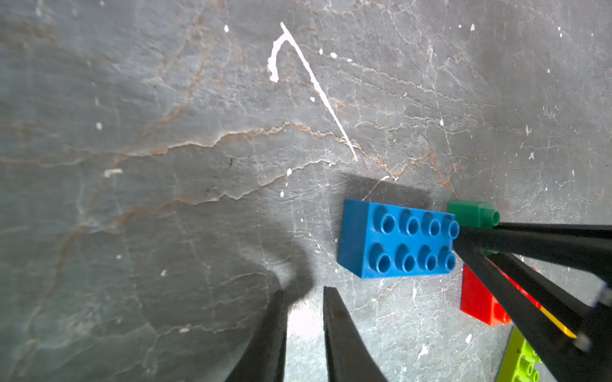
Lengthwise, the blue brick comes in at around 2.4 inches.
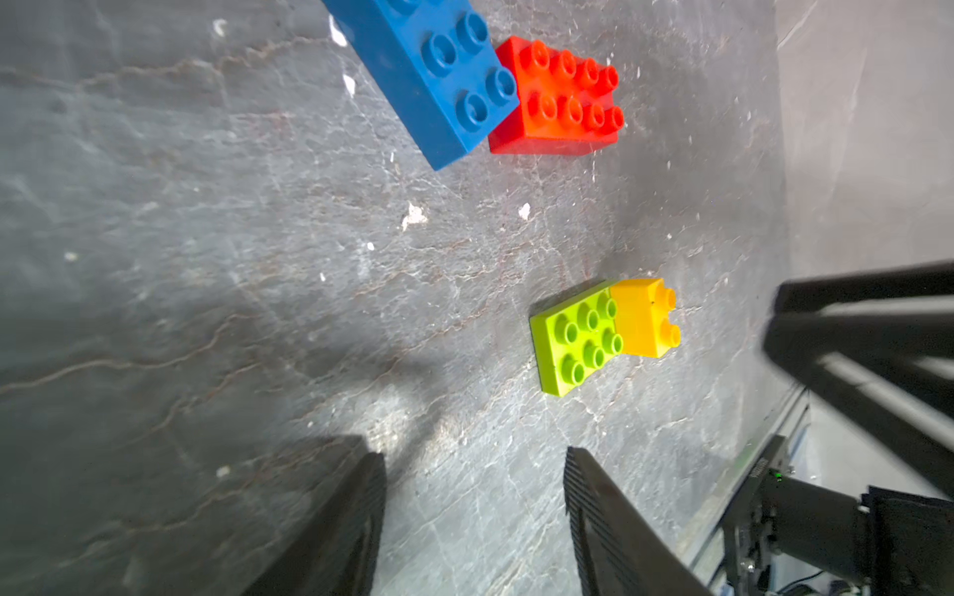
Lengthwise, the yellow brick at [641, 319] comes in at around 1.3 inches.
